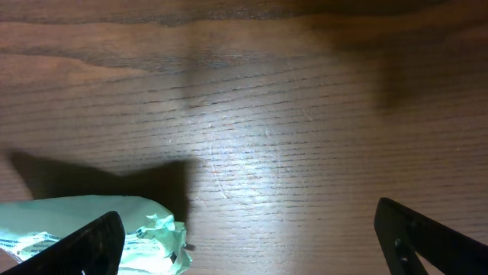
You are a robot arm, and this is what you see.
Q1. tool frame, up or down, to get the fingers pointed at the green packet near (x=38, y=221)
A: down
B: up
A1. A

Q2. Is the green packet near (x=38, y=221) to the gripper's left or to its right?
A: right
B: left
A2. B

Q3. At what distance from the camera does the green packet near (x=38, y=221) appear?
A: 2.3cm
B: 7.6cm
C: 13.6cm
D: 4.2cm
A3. C

